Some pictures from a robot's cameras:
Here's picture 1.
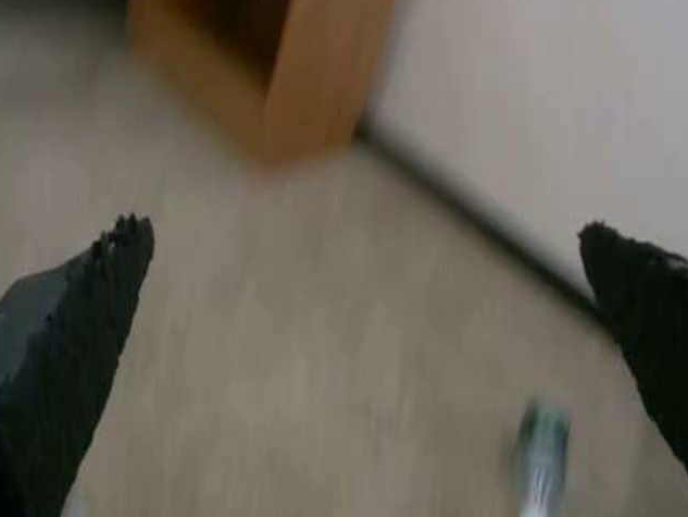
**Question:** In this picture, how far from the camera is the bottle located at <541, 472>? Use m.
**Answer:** 0.616 m

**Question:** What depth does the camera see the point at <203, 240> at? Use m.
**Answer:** 0.677 m

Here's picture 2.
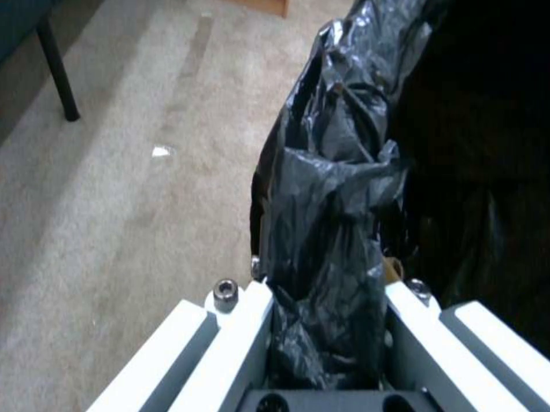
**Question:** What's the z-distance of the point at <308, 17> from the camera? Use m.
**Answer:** 1.145 m

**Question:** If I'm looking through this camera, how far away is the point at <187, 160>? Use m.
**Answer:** 0.644 m

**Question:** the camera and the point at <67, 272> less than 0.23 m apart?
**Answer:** no

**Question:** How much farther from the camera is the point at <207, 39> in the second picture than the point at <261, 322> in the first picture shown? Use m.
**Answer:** 0.286 m

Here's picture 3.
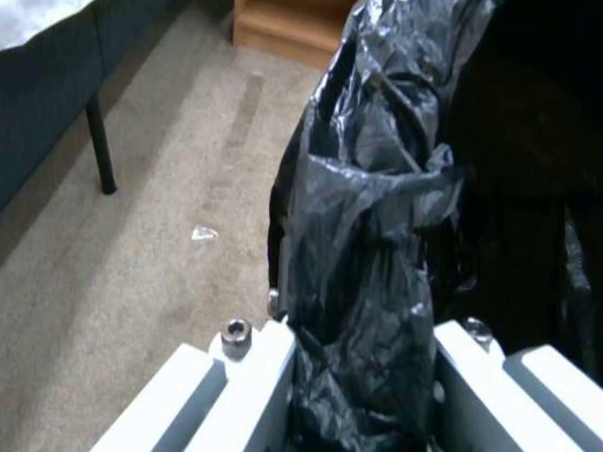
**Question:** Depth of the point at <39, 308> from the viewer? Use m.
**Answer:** 0.551 m

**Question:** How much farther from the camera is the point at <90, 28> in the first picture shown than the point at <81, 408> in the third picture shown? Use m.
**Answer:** 0.460 m

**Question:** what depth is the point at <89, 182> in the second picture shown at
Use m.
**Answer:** 0.563 m

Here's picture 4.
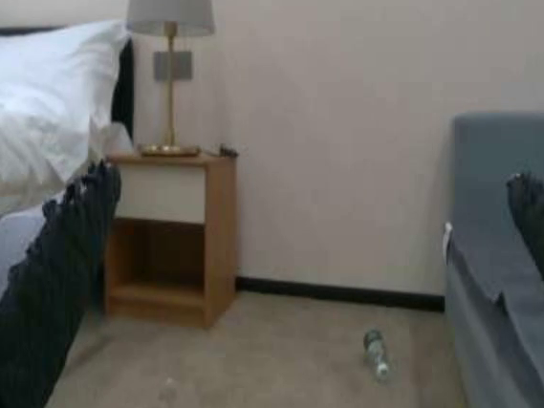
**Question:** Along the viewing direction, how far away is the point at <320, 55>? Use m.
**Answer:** 1.845 m

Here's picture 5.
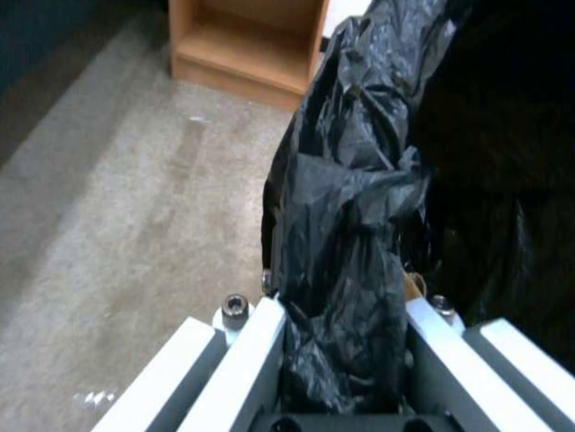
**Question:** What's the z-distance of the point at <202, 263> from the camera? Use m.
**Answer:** 0.571 m

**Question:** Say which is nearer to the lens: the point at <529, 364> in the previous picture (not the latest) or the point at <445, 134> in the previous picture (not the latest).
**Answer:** the point at <529, 364> in the previous picture (not the latest)

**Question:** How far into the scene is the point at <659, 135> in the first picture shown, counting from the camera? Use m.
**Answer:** 0.943 m

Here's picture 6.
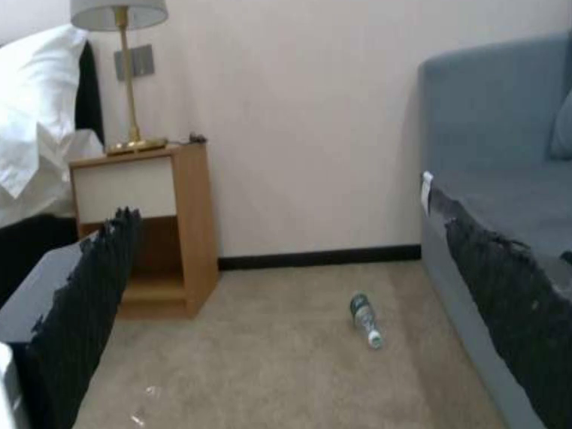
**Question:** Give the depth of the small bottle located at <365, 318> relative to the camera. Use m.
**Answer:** 1.043 m

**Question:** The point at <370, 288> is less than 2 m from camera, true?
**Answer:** yes

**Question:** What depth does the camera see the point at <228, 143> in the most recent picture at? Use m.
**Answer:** 1.529 m

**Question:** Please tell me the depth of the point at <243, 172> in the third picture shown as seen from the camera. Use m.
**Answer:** 0.823 m

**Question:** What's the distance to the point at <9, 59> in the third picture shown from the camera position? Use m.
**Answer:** 0.370 m

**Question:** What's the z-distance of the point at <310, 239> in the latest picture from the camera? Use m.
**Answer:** 1.537 m

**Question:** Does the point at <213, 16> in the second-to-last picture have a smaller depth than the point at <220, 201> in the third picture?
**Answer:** no

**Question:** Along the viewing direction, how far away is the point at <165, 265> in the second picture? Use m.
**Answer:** 0.510 m

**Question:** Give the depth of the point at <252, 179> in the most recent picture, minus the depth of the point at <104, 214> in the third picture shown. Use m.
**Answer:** 0.854 m

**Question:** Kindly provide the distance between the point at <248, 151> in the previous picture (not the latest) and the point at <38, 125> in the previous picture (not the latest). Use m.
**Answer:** 0.467 m

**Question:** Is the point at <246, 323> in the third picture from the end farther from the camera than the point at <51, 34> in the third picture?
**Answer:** yes

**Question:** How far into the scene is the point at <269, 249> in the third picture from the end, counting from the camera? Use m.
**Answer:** 1.938 m

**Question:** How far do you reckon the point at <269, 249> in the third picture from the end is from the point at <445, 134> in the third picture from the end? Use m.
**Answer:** 0.773 m

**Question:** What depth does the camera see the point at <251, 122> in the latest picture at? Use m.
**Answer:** 1.508 m

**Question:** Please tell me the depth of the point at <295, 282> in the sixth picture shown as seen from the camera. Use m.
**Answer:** 1.427 m

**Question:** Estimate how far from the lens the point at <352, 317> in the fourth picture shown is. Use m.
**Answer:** 1.759 m

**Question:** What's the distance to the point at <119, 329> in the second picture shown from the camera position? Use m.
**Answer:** 0.443 m

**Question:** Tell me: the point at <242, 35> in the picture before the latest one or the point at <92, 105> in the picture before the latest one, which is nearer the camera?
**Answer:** the point at <92, 105> in the picture before the latest one

